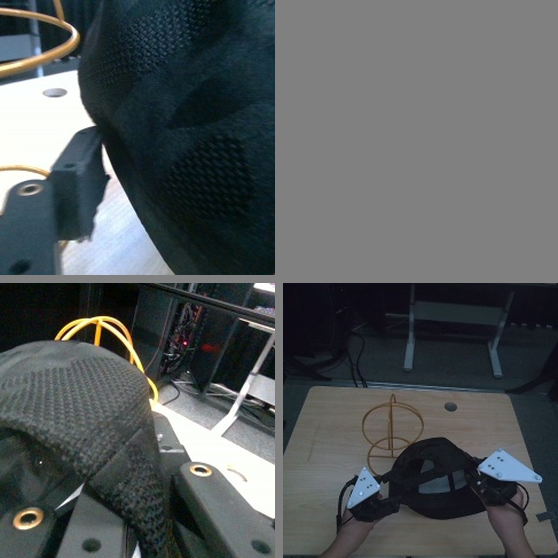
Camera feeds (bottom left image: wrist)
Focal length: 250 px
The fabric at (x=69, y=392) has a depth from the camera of 7.1 centimetres.
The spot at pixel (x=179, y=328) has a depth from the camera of 199.3 centimetres.
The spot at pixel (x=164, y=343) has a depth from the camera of 162.5 centimetres.
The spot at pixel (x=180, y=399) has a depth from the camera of 197.4 centimetres.
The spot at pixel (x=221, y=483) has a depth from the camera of 6.9 centimetres.
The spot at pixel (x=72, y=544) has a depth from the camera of 4.9 centimetres.
